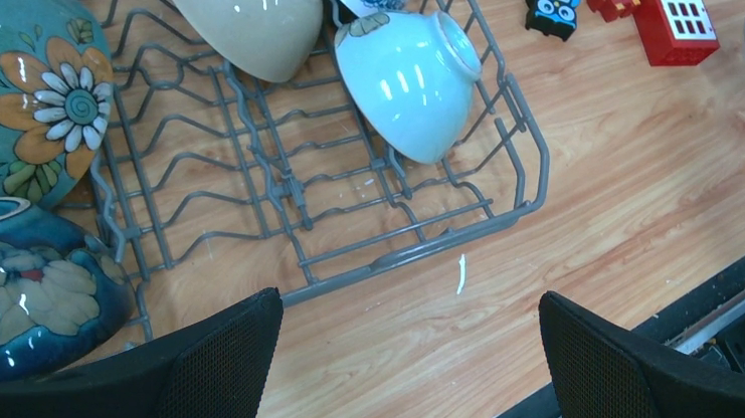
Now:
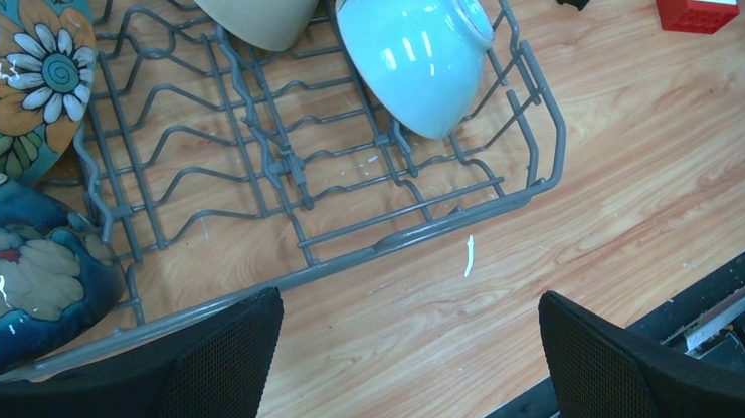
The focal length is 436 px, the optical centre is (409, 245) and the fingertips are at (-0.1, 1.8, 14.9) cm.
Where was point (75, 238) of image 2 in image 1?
[92, 259]
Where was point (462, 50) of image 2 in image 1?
[451, 82]
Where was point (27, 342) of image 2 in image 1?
[45, 356]
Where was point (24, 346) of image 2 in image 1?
[42, 360]
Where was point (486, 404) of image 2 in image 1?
[478, 416]
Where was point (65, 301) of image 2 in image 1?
[82, 318]
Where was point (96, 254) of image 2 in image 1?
[109, 273]
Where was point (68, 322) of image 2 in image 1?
[84, 337]
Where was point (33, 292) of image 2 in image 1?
[54, 309]
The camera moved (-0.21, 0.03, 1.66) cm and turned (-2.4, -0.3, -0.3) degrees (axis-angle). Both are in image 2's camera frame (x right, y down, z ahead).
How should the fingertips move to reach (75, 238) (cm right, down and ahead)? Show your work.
In image 1: (92, 259)
Lens distortion: small
Without the rotation = (92, 259) rotated by (2.4, 0.3, 0.3) degrees = (96, 239)
Shift in x = 96 - 75 = 21 px
Pixels from centre = 96 - 409 = -313 px
Depth = (focal length * move right - pixels from centre * move ahead) / shift = (436 * (-0.21) - (-313) * 1.66) / 21 = (-91.56 - (-519.58)) / 21 = 428.02 / 21 = 20.4 cm
Right of the camera ≈ -15.9 cm
Down from the camera ≈ -0.3 cm
From the fingertips = (right, down, depth) - fingertips = (-15.9, -0.3, 20.4) - (-0.1, 1.8, 14.9) = (-15.8, -2.1, 5.5) cm
Would closing now pinch that exact spot? no
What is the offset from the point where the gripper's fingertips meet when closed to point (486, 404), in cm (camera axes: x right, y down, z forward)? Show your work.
In image 1: (478, 416)
Lens distortion: small
Without the rotation = (478, 416) rotated by (2.4, 0.3, 0.3) degrees = (478, 396)
Shift in x = 478 - 486 = -8 px, too small to triangulate
Depth by eye ≈ 31.7 cm
Right of the camera = (x - centre x) * depth / focal length = (486 - 409) * 31.7 / 436 = 5.6 cm
Down from the camera = (y - centre y) * depth / focal length = (404 - 245) * 31.7 / 436 = 11.6 cm
From the fingertips = (right, down, depth) - fingertips = (5.6, 11.6, 31.7) - (-0.1, 1.8, 14.9) = (5.7, 9.8, 16.8) cm
Would closing now pinch that exact spot? no
